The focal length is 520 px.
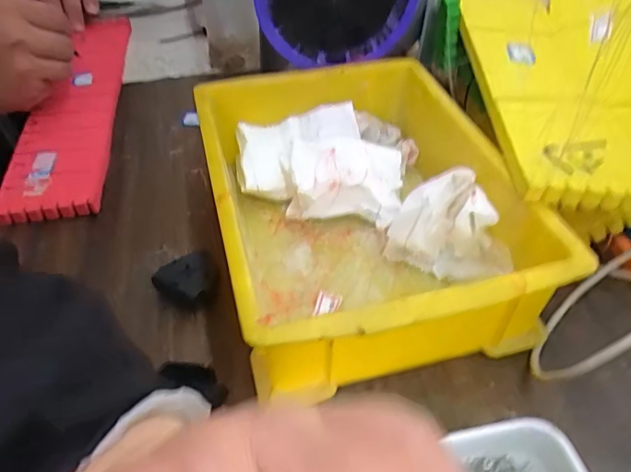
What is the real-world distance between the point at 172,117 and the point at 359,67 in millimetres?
199

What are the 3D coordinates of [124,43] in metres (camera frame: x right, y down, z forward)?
(-0.231, -0.232, 0.626)

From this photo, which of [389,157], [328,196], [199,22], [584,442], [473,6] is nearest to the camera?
[584,442]

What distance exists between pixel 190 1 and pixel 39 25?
0.759 ft

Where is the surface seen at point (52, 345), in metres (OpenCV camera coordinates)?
(-0.095, 0.039, 0.187)

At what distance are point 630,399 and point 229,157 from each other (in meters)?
0.32

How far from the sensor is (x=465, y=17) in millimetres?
432

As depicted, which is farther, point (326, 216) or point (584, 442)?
point (326, 216)

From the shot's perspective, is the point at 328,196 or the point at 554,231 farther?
the point at 328,196

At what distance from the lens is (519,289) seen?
0.25 meters

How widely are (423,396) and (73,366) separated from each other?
7.28 inches

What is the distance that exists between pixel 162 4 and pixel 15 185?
37.1 cm

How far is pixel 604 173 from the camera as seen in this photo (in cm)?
30.0

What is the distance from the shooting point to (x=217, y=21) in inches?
23.84

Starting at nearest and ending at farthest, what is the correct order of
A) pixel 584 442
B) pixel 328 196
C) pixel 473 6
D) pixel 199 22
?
pixel 584 442 → pixel 328 196 → pixel 473 6 → pixel 199 22

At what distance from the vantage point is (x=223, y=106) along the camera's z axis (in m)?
0.40

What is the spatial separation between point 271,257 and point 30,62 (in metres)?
0.27

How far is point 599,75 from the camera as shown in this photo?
39.7 cm

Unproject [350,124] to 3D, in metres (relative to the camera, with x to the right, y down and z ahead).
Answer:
(0.027, -0.088, 0.410)

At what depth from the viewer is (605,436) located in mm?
271

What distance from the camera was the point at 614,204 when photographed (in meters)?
0.29

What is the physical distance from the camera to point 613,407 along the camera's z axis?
283 millimetres

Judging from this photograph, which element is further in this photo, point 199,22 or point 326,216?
point 199,22
